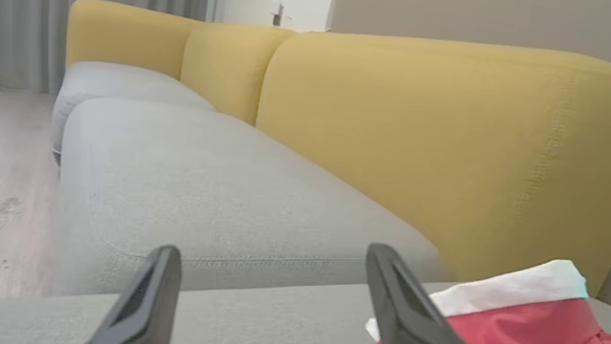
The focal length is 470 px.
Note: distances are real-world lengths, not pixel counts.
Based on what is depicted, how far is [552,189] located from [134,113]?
3.159 ft

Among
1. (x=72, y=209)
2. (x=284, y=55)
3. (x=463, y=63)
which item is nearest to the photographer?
(x=72, y=209)

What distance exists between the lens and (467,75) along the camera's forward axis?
0.871 m

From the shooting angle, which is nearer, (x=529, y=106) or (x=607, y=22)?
(x=529, y=106)

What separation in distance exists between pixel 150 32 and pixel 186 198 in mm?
2249

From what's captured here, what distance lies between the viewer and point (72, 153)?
0.992m

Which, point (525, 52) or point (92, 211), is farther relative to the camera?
point (525, 52)

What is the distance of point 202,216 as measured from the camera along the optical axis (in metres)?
0.610

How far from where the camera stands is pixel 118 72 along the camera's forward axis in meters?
2.093

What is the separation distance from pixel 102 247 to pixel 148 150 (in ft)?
1.152

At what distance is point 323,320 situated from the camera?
1.245 feet

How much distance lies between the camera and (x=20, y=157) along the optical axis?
178.7 cm

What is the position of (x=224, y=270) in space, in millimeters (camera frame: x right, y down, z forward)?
(-99, 120, 551)

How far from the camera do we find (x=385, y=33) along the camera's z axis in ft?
5.303

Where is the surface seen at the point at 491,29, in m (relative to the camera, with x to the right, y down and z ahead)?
(0.457, -0.350, 1.225)

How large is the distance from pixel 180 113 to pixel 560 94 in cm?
94.4

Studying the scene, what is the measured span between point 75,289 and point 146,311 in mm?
522

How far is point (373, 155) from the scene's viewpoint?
3.443 ft

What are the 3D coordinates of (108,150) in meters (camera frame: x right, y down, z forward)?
(-0.367, -0.041, 0.851)

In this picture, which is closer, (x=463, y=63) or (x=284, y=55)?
(x=463, y=63)

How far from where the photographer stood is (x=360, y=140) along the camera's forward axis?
110.5 cm

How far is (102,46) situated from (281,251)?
239.7 centimetres

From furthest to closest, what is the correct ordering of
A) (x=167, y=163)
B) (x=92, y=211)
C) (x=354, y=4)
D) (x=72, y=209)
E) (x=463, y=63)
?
(x=354, y=4) → (x=463, y=63) → (x=167, y=163) → (x=72, y=209) → (x=92, y=211)
